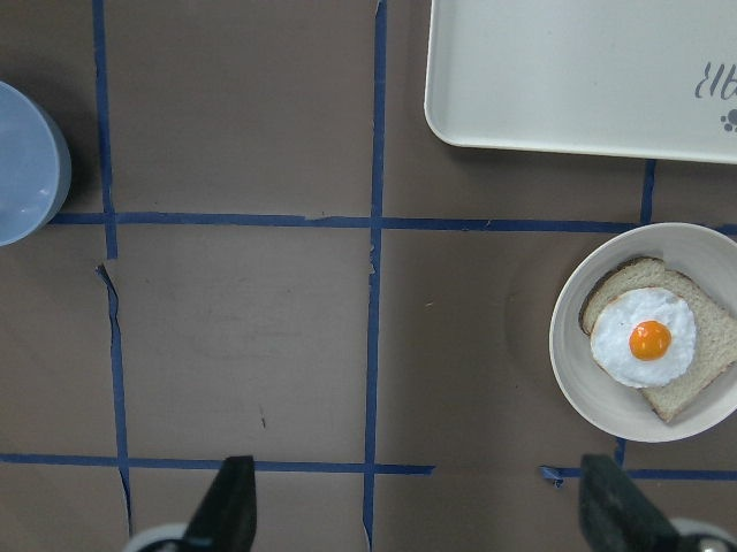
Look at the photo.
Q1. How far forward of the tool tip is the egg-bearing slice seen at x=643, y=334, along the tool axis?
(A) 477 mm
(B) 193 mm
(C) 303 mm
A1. (C) 303 mm

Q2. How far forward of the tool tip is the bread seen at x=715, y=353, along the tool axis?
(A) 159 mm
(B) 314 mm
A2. (B) 314 mm

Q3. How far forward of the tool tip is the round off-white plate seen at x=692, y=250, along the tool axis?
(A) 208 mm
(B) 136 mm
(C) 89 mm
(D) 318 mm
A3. (D) 318 mm

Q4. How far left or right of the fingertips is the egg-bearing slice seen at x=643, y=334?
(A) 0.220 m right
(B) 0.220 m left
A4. (A) 0.220 m right

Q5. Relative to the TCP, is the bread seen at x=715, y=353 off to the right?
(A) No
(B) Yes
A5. (B) Yes

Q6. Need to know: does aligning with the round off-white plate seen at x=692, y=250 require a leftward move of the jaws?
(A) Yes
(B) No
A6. (B) No

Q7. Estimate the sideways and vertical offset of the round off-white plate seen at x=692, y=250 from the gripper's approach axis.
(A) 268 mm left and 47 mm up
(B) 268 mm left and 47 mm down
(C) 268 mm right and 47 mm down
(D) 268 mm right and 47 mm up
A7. (D) 268 mm right and 47 mm up

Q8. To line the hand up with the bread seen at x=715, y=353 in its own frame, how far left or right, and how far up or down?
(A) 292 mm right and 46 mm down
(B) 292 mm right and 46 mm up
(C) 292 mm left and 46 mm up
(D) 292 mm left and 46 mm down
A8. (A) 292 mm right and 46 mm down

